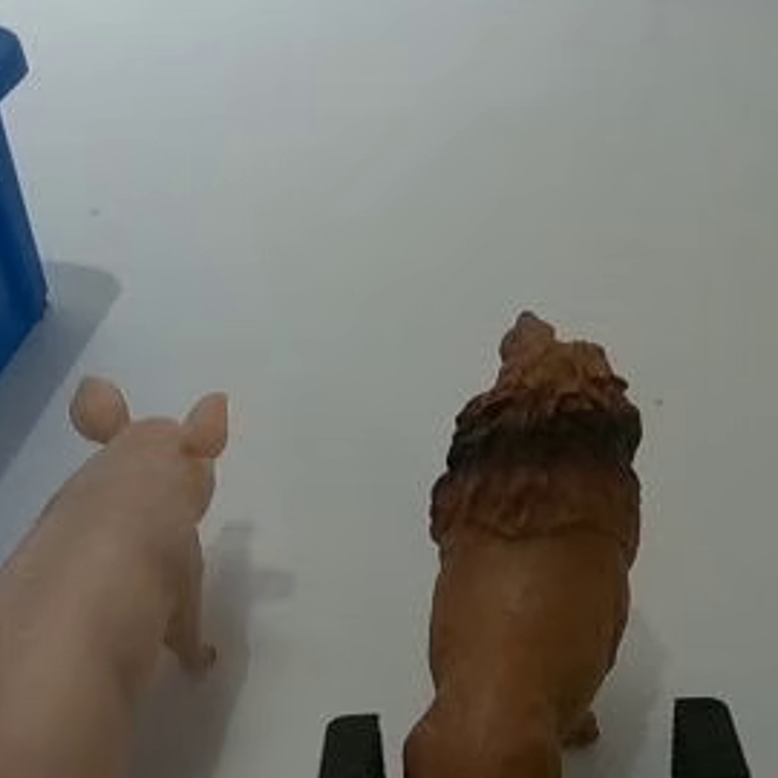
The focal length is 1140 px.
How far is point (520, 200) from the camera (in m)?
0.358
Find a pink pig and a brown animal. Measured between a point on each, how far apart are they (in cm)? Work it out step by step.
Pink pig: at (24, 716), depth ≈ 15.3 cm
Brown animal: at (537, 499), depth ≈ 16.7 cm
Difference in the image plane ≈ 7.5 cm
Depth difference = 16.7 − 15.3 = 1.4 cm
Total distance = √(difference in the image plane² + depth difference²) = √(7.5² + 1.4²) = 7.6 cm
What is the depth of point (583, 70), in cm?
42.8
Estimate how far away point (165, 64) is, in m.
0.428
